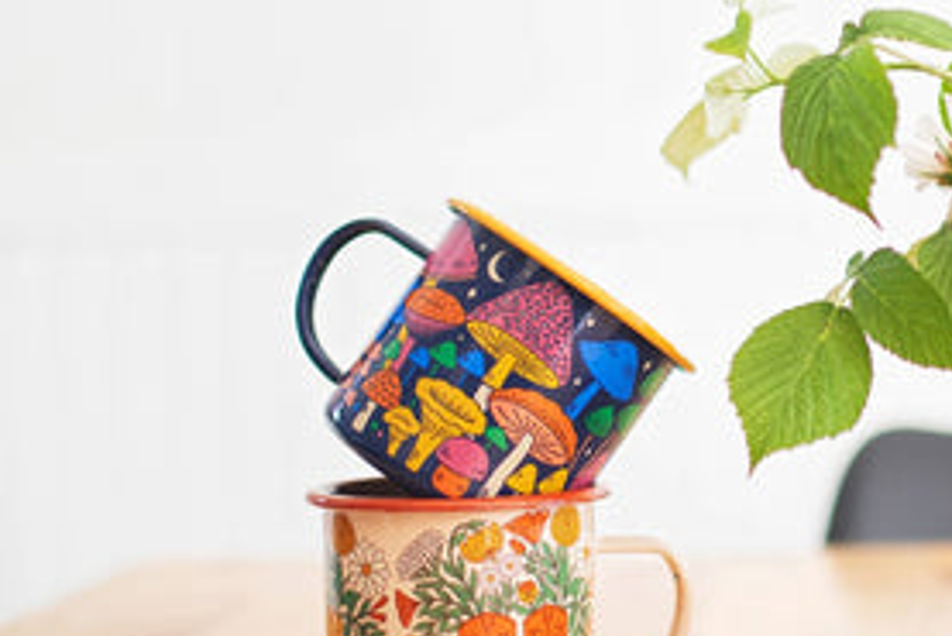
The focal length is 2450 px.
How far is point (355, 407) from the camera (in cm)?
83.4
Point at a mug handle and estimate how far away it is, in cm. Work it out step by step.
Position in the image: (321, 269)
Edge pixels: (304, 352), (376, 221)
Size in pixels = sqrt((376 - 304)**2 + (352 - 221)**2) = 149 px
Real size ~ 5.3 cm
Distance = focal length * real size / size in pixels = 2450 * 5.3 / 149 = 87.1 cm
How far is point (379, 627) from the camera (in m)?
0.84
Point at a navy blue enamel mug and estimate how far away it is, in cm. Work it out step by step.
Position in the image: (489, 366)
Edge pixels: (300, 338), (689, 369)
Size in pixels = sqrt((689 - 300)**2 + (369 - 338)**2) = 390 px
Real size ~ 13.2 cm
Distance = focal length * real size / size in pixels = 2450 * 13.2 / 390 = 82.9 cm
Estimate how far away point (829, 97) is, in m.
0.78
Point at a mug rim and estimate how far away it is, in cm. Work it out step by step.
Position in the image: (438, 503)
Edge pixels: (307, 496), (606, 496)
Size in pixels = 606 - 307 = 299 px
Real size ~ 10.7 cm
Distance = focal length * real size / size in pixels = 2450 * 10.7 / 299 = 87.7 cm
